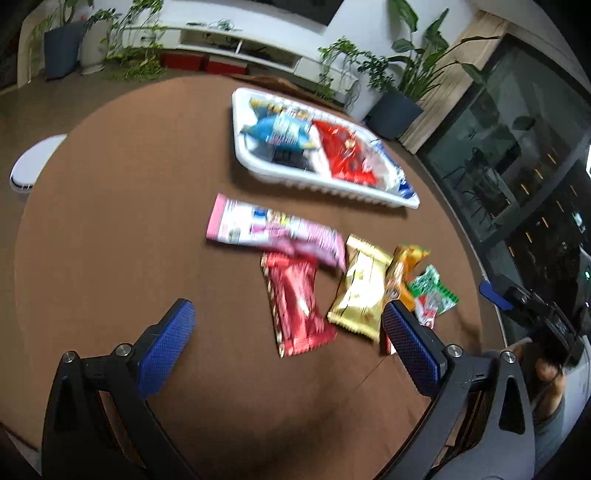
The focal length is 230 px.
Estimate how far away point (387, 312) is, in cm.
10.5
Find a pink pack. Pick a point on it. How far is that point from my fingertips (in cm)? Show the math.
Where the fingertips would meet: at (291, 294), depth ≈ 13.1 cm
Pink pack: at (273, 230), depth ≈ 18.1 cm
Forward = object depth - fingertip depth = 18.1 - 13.1 = 5.0 cm
Right of the fingertips ≈ -1.4 cm
Down from the fingertips ≈ -3.8 cm
Distance = √(forward² + right² + down²) = √(5.0² + (-1.4)² + (-3.8)²) = 6.4 cm
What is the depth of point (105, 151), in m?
0.169
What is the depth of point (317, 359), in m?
0.150
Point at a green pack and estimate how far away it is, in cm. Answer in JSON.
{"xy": [432, 292], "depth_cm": 22.8}
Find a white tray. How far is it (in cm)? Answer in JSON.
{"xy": [318, 184], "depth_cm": 23.6}
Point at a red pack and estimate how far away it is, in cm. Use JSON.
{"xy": [296, 307], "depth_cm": 15.7}
